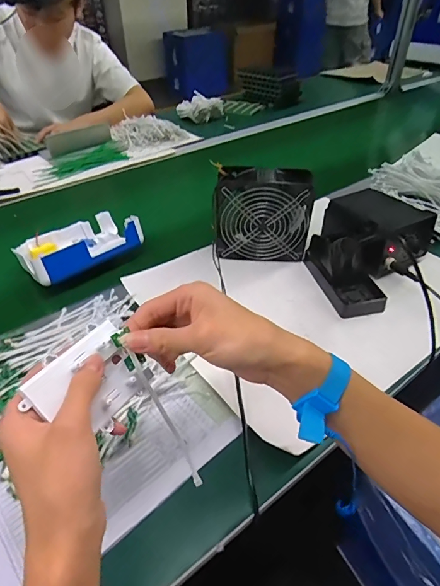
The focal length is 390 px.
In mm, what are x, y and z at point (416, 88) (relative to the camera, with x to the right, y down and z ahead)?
(738, -766, 1462)

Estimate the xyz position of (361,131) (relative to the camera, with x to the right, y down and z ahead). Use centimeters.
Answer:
(46.9, -53.6, 129.3)

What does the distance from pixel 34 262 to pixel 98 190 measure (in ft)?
1.835

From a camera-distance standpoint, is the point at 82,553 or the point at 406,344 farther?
the point at 406,344

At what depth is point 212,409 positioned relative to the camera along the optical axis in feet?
1.491

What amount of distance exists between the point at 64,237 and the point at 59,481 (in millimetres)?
547

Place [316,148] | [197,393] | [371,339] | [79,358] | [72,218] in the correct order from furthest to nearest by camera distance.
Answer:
[316,148] > [72,218] > [371,339] > [197,393] > [79,358]

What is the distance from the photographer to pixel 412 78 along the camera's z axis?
1.474 metres

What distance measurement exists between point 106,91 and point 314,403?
128.3 cm

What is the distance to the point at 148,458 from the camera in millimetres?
415

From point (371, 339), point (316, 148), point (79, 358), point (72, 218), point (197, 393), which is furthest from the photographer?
point (316, 148)

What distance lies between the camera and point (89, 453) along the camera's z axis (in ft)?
0.805

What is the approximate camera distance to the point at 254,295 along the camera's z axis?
0.633m

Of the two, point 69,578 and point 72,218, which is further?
point 72,218

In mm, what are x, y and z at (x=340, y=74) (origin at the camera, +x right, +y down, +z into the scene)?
(464, -841, 1499)

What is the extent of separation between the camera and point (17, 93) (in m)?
1.134

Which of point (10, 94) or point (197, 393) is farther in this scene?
point (10, 94)

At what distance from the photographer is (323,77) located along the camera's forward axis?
150.2 cm

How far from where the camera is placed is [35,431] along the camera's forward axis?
0.255m

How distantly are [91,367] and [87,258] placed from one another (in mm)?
365

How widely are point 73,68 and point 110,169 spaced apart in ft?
1.288

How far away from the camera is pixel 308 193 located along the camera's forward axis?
1.890ft

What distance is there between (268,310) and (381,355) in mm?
178
